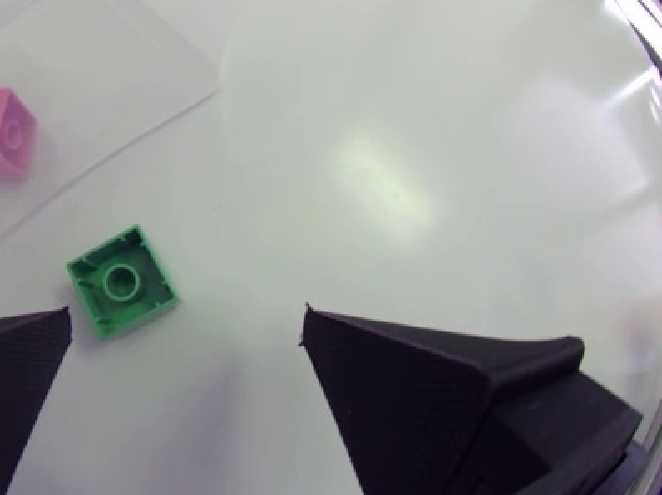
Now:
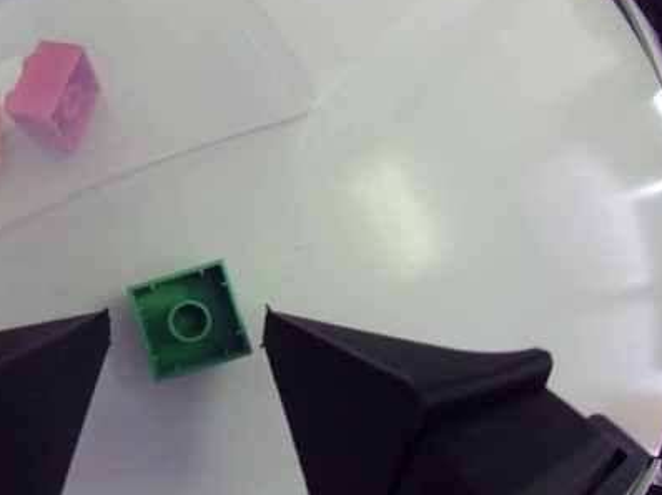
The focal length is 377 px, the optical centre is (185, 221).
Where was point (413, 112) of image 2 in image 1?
[318, 65]
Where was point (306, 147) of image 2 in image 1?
[220, 122]
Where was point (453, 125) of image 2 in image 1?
[362, 66]
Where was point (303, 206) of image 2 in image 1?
[227, 173]
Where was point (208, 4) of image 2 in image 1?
[115, 25]
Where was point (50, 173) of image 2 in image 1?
[10, 200]
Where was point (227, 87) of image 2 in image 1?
[141, 91]
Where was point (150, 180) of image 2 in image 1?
[91, 184]
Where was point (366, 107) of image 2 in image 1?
[271, 73]
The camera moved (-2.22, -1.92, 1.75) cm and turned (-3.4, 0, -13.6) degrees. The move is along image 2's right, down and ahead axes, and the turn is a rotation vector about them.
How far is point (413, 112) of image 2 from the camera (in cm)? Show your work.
In image 1: (318, 65)
Lens distortion: too large to triangulate
Depth ≈ 14.9 cm
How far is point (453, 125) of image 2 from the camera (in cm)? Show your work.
In image 1: (362, 66)
Lens distortion: too large to triangulate
Depth ≈ 14.8 cm
